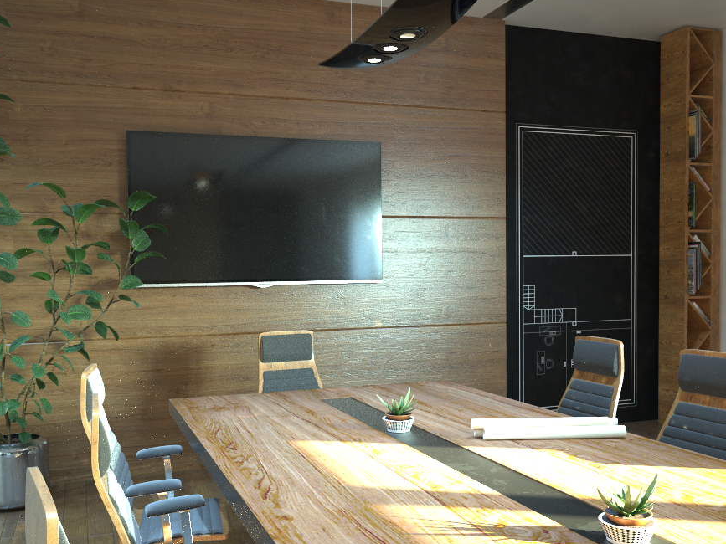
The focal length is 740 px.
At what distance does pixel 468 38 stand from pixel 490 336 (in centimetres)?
261

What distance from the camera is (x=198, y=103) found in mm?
5718

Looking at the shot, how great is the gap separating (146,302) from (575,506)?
4050mm

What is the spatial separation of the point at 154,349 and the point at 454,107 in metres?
3.25

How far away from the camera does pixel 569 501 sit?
2310 mm

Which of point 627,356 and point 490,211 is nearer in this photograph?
point 490,211

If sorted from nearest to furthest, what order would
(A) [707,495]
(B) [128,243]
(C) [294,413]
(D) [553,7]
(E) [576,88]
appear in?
(A) [707,495] < (C) [294,413] < (B) [128,243] < (D) [553,7] < (E) [576,88]

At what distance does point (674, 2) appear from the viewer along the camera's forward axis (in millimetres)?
6372

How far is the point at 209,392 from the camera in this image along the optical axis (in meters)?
5.73

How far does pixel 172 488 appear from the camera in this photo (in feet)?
9.55

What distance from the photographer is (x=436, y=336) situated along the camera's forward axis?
6448mm

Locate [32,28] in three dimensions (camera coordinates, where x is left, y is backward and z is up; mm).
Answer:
(2357, -5292, 1732)

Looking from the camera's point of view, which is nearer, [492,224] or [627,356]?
[492,224]

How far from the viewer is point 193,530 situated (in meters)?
3.10

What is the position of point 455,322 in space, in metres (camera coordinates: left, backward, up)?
(-0.81, -6.51, -0.45)

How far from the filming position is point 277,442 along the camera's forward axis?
3125 millimetres

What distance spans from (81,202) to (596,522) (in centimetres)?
400

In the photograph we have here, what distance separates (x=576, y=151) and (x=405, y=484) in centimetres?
529

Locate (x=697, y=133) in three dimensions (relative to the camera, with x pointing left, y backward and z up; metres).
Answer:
(-3.03, -6.88, 1.25)

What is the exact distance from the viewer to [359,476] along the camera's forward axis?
2.59m

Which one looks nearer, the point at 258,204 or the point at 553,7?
the point at 258,204

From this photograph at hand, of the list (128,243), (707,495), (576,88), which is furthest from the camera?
(576,88)

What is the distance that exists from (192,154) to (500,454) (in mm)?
3655
